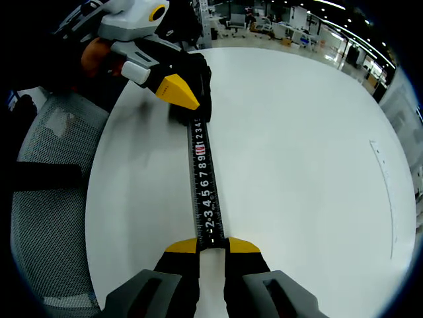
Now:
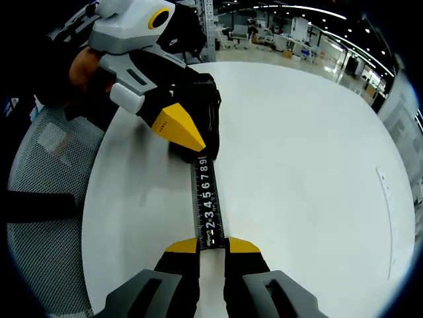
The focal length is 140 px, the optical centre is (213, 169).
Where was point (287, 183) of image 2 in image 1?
[275, 141]
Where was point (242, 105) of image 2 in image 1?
[233, 81]
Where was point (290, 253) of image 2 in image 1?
[282, 204]
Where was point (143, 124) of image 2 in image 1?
[145, 101]
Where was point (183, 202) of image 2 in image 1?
[181, 157]
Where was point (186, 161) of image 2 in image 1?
[183, 125]
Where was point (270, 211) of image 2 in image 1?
[259, 163]
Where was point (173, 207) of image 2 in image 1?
[172, 162]
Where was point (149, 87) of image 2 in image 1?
[153, 63]
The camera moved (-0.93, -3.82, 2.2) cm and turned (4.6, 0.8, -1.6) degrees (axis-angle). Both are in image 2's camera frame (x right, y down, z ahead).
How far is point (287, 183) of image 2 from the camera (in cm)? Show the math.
Match in image 1: (275, 141)
Lens distortion: too large to triangulate
Estimated depth ~ 15.3 cm
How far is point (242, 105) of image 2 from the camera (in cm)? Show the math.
Match in image 1: (233, 81)
Lens distortion: too large to triangulate
Estimated depth ~ 22.3 cm
